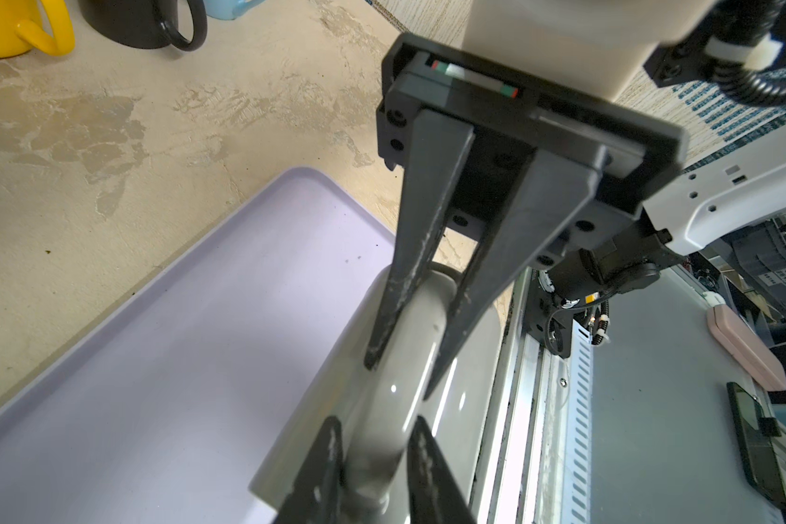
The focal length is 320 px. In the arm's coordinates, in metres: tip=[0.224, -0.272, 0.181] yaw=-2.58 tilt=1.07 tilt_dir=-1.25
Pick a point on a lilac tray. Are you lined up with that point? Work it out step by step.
Lilac tray: at (122, 454)
Spot straight below the gripper: (381, 433)
Offset right in the picture ~ -0.094 m
Offset up in the picture ~ -0.003 m
Picture right, in the arm's axes = (cos(yaw), sin(yaw)) = (cos(-2.58), sin(-2.58)) = (-0.846, -0.533)
Picture up, in the arm's axes = (-sin(yaw), cos(yaw)) = (0.533, -0.846)
Move = offset right * picture right + offset up * picture up = -0.094 * (-0.846, -0.533) + (-0.003) * (0.533, -0.846) = (0.078, 0.053) m
Target = tip + move = (0.224, -0.272) + (0.078, 0.053) = (0.302, -0.219) m
Distance to move = sqrt(0.078**2 + 0.053**2) = 0.094 m
Lined up (within 0.02 m)? 0.094 >= 0.02, so no
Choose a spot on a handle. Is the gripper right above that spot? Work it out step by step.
Handle: at (56, 44)
Spot straight below the gripper: (381, 433)
Offset right in the picture ~ -0.224 m
Offset up in the picture ~ 0.254 m
Picture right, in the arm's axes = (cos(yaw), sin(yaw)) = (cos(-2.58), sin(-2.58)) = (-0.846, -0.533)
Picture up, in the arm's axes = (-sin(yaw), cos(yaw)) = (0.533, -0.846)
Move = offset right * picture right + offset up * picture up = -0.224 * (-0.846, -0.533) + 0.254 * (0.533, -0.846) = (0.325, -0.095) m
Target = tip + move = (0.224, -0.272) + (0.325, -0.095) = (0.549, -0.367) m
Distance to move = sqrt(0.325**2 + (-0.095)**2) = 0.339 m
Lined up (within 0.02 m)? 0.339 >= 0.02, so no
